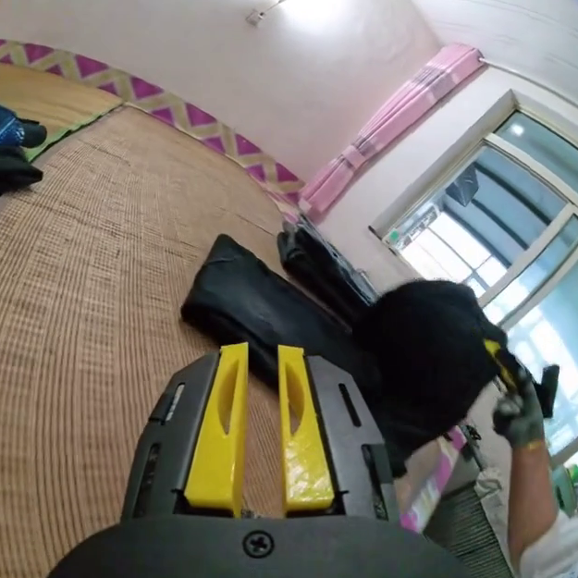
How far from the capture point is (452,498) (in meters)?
0.873

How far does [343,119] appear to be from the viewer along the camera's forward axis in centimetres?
196.7

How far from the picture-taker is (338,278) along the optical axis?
668 millimetres

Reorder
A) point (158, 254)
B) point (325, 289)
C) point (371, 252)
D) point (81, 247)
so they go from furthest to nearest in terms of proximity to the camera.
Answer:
point (371, 252) > point (325, 289) > point (158, 254) > point (81, 247)

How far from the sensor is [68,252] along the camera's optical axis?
221 mm

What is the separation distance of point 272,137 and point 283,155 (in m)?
0.186

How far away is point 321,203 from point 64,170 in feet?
6.358

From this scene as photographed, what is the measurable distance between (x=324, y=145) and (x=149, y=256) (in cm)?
219.3

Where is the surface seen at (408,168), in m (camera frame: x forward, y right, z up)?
(1.760, 0.876, 0.917)

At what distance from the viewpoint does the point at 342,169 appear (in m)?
1.954

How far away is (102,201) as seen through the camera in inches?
13.09

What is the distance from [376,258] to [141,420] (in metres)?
1.738

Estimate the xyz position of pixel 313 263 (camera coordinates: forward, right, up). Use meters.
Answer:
(0.665, 0.063, 0.066)

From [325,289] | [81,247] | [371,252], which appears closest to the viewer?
[81,247]

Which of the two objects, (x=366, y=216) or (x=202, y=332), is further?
(x=366, y=216)

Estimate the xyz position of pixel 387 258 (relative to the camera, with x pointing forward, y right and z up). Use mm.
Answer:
(1675, 643, 216)

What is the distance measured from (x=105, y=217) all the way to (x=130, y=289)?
5.71 inches

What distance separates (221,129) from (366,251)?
1368 mm

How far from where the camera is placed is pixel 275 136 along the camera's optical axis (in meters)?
1.936

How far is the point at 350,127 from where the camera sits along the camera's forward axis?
2.025 m

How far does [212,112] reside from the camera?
1.640 m

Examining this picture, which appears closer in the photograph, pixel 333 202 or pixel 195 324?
pixel 195 324
